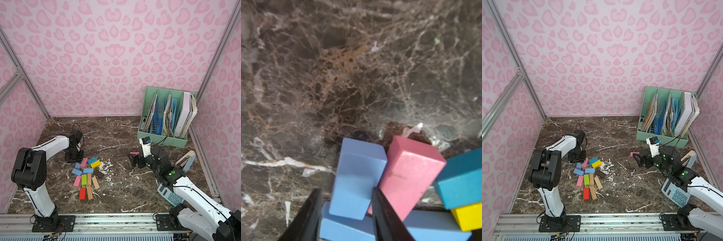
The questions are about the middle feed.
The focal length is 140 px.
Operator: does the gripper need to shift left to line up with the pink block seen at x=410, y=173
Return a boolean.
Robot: False
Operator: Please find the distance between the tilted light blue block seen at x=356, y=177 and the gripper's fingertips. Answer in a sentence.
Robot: I'd put it at 0.017 m.
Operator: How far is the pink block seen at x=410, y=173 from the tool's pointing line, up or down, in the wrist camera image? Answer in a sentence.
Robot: Nudge it 0.022 m up.
